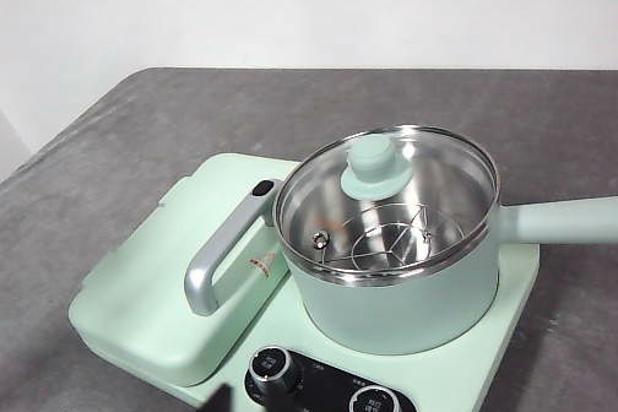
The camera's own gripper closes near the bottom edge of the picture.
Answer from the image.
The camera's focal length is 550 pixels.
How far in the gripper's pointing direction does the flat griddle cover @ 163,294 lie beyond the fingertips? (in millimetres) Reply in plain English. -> About 333 millimetres.
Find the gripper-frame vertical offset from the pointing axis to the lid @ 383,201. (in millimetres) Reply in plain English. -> You'd move 24 millimetres down.
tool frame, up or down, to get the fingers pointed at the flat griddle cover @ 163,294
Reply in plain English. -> Move the gripper down.
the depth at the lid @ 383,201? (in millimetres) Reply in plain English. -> I'd estimate 383 millimetres.
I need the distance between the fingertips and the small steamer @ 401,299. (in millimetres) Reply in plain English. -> It's 254 millimetres.
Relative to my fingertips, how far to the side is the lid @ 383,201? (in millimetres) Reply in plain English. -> Roughly 95 millimetres to the right.
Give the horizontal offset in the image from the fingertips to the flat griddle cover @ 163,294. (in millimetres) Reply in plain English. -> Roughly 71 millimetres to the left.
